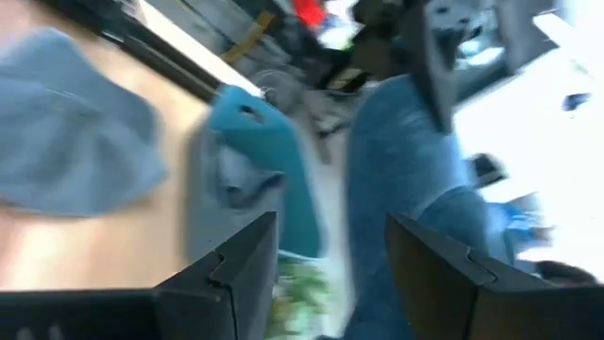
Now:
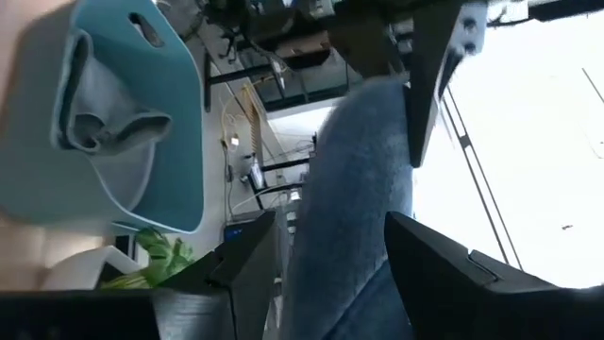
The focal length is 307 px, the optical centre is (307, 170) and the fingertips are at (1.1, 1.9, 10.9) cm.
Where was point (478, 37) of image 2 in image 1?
[470, 11]
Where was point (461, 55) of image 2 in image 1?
[462, 28]
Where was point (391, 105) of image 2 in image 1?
[400, 94]
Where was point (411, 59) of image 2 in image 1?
[407, 57]
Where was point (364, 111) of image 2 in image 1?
[377, 107]
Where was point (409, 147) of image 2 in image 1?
[430, 119]
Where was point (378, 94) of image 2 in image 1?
[387, 91]
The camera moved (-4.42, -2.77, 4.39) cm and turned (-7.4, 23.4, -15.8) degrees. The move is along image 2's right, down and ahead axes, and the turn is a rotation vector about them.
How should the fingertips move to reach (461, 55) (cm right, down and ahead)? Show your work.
Match in image 1: (462, 28)
Lens distortion: small
Without the rotation = (462, 28) rotated by (7.4, -23.4, 15.8) degrees = (365, 28)
Parallax in x = 365 − 461 = -96 px
Pixels from centre = 365 − 307 = 58 px
Depth = (focal length × move right − pixels from centre × move ahead) ÷ parallax = (307 × (-4.42) − 58 × 4.39) ÷ (-96) = (-1356.94 − 254.62) ÷ (-96) = -1611.56 ÷ (-96) = 16.8 cm
Right of the camera = (x − centre x) × depth ÷ focal length = (461 − 307) × 16.8 ÷ 307 = 8.4 cm
Down from the camera = (y − centre y) × depth ÷ focal length = (55 − 170) × 16.8 ÷ 307 = -6.3 cm
From the fingertips = (right, down, depth) − fingertips = (8.4, -6.3, 16.8) − (1.1, 1.9, 10.9) = (7.3, -8.2, 5.9) cm
Would closing now pinch that exact spot? no
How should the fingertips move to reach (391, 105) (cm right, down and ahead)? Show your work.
Match in image 1: (400, 94)
Lens distortion: small
Without the rotation = (400, 94) rotated by (7.4, -23.4, 15.8) degrees = (296, 66)
Parallax in x = 296 − 391 = -95 px
Pixels from centre = 296 − 307 = -11 px
Depth = (focal length × move right − pixels from centre × move ahead) ÷ parallax = (307 × (-4.42) − (-11) × 4.39) ÷ (-95) = (-1356.94 − (-48.29)) ÷ (-95) = -1308.65 ÷ (-95) = 13.8 cm
Right of the camera = (x − centre x) × depth ÷ focal length = (391 − 307) × 13.8 ÷ 307 = 3.8 cm
Down from the camera = (y − centre y) × depth ÷ focal length = (105 − 170) × 13.8 ÷ 307 = -2.9 cm
From the fingertips = (right, down, depth) − fingertips = (3.8, -2.9, 13.8) − (1.1, 1.9, 10.9) = (2.7, -4.8, 2.9) cm
Would closing now pinch that exact spot? no
